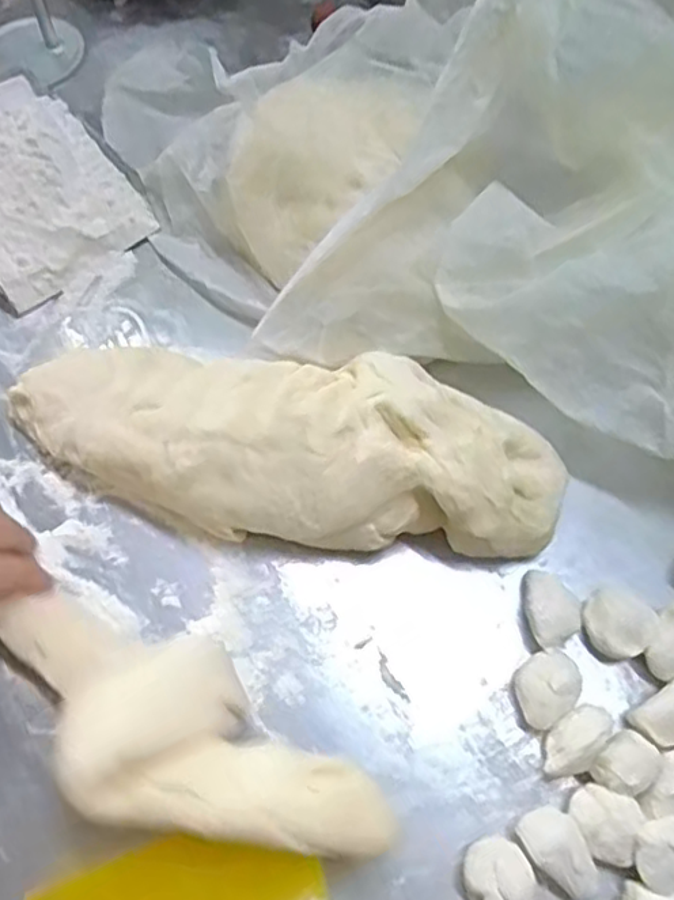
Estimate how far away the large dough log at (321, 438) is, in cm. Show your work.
Endpoints: (26, 434), (564, 463)
Physical size ≈ 34.8 cm
Size in the image = √((564 - 26)² + (463 - 434)²) = 539 px
Focal length ≈ 770 px
Depth = focal length · physical size / size in the image = 770 · 34.8 / 539 = 49.7 cm
